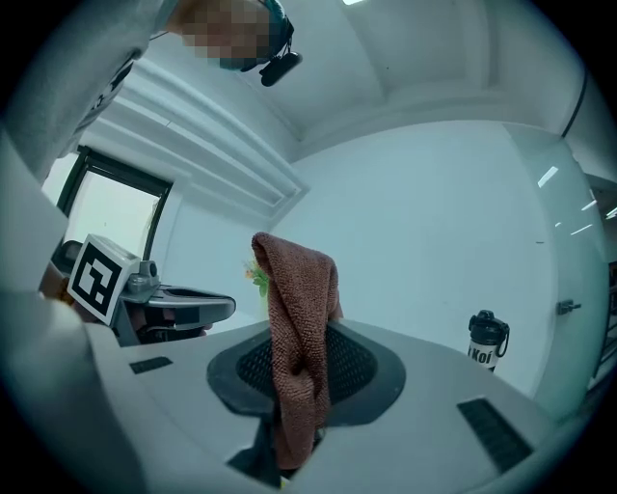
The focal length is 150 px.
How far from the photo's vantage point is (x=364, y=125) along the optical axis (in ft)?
4.058

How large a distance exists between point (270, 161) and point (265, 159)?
42 mm

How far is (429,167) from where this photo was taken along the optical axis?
2.562 feet

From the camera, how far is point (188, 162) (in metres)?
0.830

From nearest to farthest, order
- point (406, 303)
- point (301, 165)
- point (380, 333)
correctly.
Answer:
1. point (380, 333)
2. point (406, 303)
3. point (301, 165)

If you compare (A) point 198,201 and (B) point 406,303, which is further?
(A) point 198,201

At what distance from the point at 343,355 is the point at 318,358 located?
0.60 inches

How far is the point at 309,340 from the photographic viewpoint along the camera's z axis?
0.074m

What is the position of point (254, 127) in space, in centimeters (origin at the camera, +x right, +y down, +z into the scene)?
(-61.5, -135.7, 135.4)

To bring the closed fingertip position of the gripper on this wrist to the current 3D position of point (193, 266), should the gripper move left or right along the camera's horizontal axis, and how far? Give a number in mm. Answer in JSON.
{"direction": "left", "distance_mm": 868}

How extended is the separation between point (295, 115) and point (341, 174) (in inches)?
55.12

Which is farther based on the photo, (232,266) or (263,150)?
(232,266)

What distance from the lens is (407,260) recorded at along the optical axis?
0.775 metres

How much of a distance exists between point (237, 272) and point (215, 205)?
617mm

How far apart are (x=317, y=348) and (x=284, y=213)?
1485mm

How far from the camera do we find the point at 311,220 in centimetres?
126.4

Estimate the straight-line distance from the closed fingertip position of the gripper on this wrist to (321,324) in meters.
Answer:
0.029

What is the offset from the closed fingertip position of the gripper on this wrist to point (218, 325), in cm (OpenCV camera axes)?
(-38.8, 30.2, 43.2)

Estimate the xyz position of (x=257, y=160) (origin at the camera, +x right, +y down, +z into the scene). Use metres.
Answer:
(-0.400, -0.686, 1.047)

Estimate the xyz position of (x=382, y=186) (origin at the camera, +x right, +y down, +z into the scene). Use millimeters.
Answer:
(555, -437, 968)

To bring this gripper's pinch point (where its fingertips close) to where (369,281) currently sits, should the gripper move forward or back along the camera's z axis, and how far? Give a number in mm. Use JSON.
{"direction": "forward", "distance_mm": 771}

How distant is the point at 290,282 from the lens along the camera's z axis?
0.084m

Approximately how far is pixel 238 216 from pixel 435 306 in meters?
1.638

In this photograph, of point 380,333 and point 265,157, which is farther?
point 265,157

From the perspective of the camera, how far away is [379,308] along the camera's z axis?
0.801m

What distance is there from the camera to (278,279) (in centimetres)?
8.2

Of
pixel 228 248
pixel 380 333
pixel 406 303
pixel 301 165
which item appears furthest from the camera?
pixel 301 165
